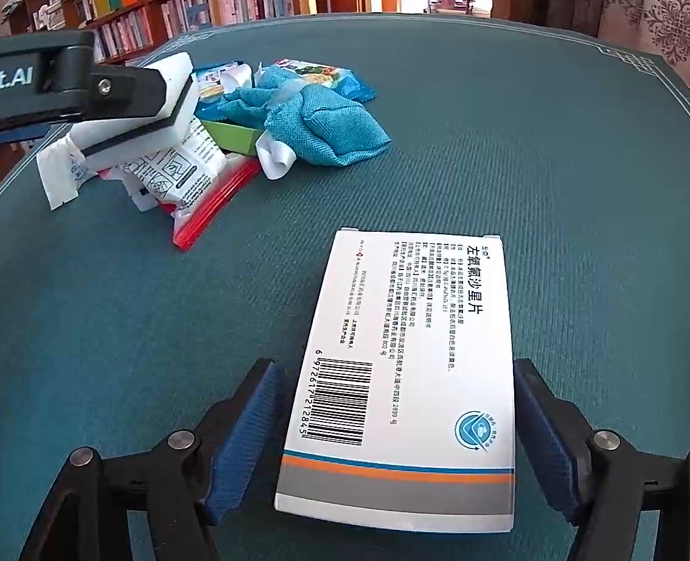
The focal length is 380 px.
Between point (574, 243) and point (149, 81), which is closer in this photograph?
point (149, 81)

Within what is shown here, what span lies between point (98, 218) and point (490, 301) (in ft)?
0.782

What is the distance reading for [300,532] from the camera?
9.7cm

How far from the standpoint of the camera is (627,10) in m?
0.460

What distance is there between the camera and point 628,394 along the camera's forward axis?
10.3 centimetres

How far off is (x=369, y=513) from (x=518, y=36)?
0.467 metres

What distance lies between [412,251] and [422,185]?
66mm

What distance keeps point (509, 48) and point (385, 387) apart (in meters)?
0.373

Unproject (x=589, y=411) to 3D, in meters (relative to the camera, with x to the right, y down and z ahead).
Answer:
(0.082, 0.047, 0.103)

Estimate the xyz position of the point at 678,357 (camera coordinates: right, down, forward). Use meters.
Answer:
(0.132, 0.034, 0.104)

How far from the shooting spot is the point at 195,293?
0.524 feet

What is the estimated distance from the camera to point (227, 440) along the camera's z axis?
0.079m

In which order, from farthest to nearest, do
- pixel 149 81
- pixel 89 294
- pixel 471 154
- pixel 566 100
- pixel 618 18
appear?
1. pixel 618 18
2. pixel 566 100
3. pixel 471 154
4. pixel 89 294
5. pixel 149 81

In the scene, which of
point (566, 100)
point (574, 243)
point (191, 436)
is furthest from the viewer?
point (566, 100)

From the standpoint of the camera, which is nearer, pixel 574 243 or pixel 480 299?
pixel 480 299

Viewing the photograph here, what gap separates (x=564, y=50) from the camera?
0.998 ft

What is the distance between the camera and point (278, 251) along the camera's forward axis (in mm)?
168

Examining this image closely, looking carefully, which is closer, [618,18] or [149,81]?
[149,81]

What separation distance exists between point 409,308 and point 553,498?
0.071 m

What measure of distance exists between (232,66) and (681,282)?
1.187 ft

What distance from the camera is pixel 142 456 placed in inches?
2.90

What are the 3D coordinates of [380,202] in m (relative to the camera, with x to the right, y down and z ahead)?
(0.017, -0.038, 0.179)

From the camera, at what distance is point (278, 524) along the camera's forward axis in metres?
0.099
